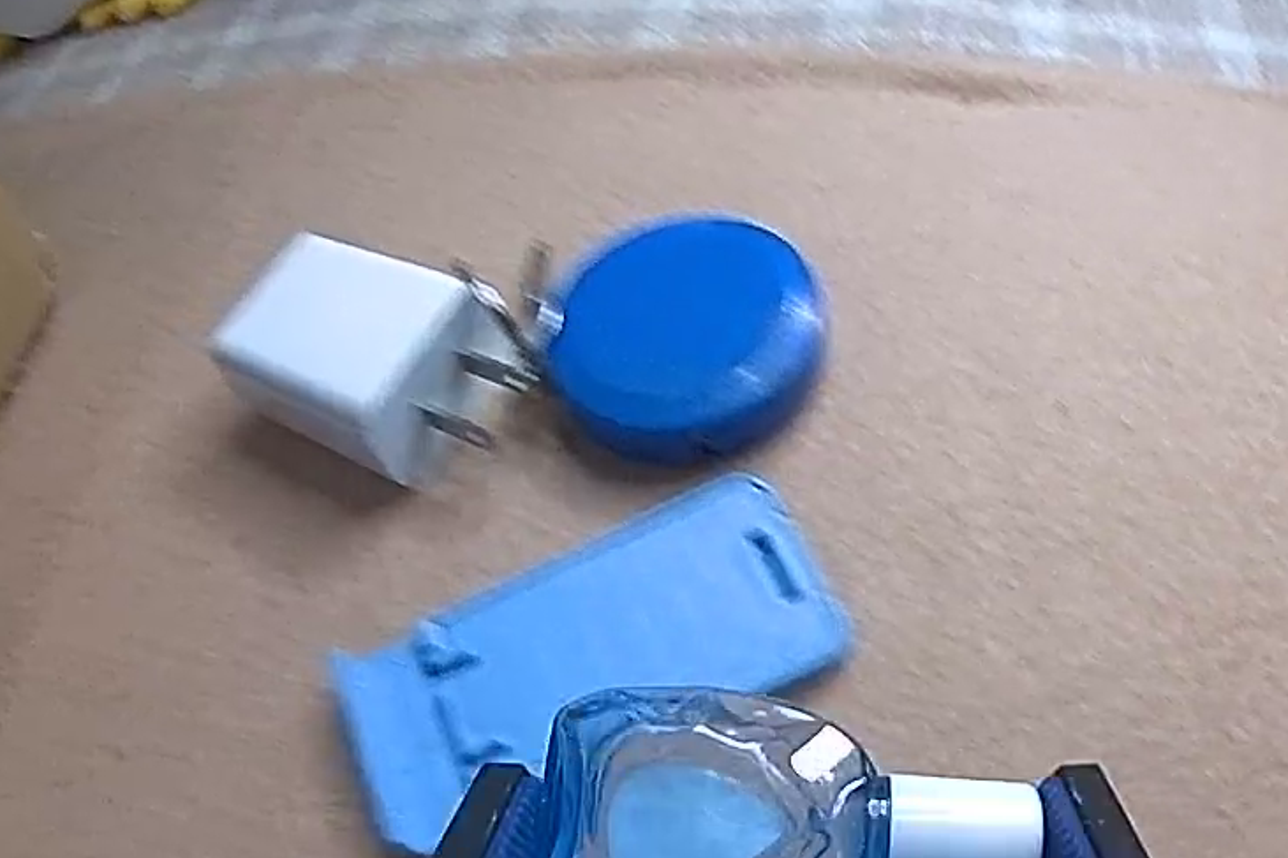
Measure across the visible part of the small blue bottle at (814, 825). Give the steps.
Physical span ≈ 5.2 cm
Edge pixels: (557, 825), (1040, 825)
Span in pixels = 1040 - 557 = 483 px
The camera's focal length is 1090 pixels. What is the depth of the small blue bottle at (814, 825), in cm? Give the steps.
Distance from the camera = focal length × physical span / span in pixels = 1090 × 5.2 / 483 = 11.7 cm
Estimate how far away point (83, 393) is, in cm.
21.7
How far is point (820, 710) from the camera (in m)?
0.17
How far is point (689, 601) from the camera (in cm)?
17.1
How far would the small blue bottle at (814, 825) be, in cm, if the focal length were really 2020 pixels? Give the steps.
Distance from the camera = focal length × physical span / span in pixels = 2020 × 5.2 / 483 = 21.7 cm
